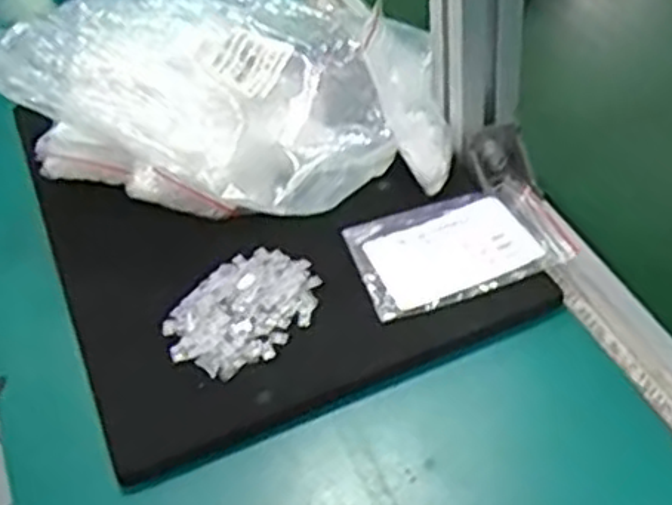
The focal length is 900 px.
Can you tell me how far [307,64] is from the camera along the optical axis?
57.7cm

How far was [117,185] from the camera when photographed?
570 mm

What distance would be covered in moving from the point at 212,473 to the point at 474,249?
0.192 meters

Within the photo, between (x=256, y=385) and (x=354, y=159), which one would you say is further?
(x=354, y=159)

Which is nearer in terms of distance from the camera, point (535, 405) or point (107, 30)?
point (535, 405)

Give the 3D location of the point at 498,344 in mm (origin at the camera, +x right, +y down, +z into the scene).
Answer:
(86, 49, 473)

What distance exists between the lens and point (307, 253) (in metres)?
0.533

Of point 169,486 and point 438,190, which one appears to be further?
point 438,190

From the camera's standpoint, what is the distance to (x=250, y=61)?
58.2cm

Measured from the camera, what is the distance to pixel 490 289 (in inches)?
19.45

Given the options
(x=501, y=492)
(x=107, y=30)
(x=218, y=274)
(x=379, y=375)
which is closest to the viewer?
(x=501, y=492)

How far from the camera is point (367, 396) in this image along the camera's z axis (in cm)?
45.6

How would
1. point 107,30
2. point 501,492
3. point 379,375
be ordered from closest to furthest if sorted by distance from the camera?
point 501,492 → point 379,375 → point 107,30

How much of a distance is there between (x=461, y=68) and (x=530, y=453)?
0.759ft

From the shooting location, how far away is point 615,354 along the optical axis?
467mm

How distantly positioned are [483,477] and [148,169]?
0.888 feet

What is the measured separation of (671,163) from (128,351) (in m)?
0.462

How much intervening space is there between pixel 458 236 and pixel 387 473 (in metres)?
0.160

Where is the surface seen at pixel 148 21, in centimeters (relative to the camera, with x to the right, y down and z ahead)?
(-12.7, -15.7, 63.1)

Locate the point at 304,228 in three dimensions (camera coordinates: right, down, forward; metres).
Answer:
(-0.018, -0.014, 0.532)

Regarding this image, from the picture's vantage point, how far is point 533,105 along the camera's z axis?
84.6 cm

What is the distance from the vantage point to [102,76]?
579 millimetres

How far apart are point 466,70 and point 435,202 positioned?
79mm
